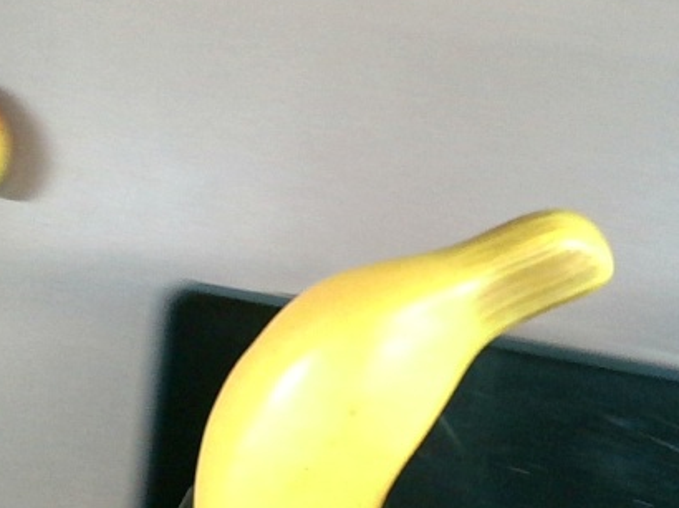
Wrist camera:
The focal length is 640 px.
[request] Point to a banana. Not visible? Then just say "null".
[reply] (355, 445)
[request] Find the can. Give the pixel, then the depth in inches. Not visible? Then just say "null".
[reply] null
